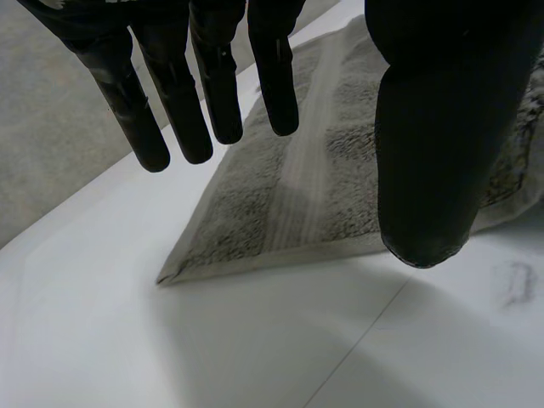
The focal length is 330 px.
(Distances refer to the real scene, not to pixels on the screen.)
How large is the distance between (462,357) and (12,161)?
0.592m

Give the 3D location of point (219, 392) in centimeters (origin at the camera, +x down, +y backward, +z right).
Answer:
(7.6, -13.5, -2.2)

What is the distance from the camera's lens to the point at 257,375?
0.438 feet

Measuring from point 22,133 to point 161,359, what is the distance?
0.480m

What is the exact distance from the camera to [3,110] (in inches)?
18.31

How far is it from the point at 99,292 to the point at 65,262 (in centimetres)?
10.9

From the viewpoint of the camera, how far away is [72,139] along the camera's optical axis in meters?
0.518

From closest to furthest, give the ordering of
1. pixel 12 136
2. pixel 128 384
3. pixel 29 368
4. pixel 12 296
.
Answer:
pixel 128 384 → pixel 29 368 → pixel 12 296 → pixel 12 136

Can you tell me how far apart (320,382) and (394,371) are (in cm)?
2.6

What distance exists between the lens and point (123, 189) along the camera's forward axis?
406 millimetres

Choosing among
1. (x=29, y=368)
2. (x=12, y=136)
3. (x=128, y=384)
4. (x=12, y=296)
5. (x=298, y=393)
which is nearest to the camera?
(x=298, y=393)

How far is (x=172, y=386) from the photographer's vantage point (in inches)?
5.85

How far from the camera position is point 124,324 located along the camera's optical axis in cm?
19.8

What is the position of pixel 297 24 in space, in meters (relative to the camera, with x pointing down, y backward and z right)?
(-0.381, -0.690, 0.050)

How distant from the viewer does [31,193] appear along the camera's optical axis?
1.656 ft

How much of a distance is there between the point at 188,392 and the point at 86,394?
6.9cm

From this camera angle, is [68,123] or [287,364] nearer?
[287,364]

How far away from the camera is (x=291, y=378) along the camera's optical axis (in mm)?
125

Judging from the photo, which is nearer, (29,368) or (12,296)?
(29,368)

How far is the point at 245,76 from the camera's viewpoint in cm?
58.7

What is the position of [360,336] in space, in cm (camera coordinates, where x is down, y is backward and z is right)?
(4.9, -12.5, 3.3)

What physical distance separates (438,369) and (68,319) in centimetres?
23.6

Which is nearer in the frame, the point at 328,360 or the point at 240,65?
the point at 328,360
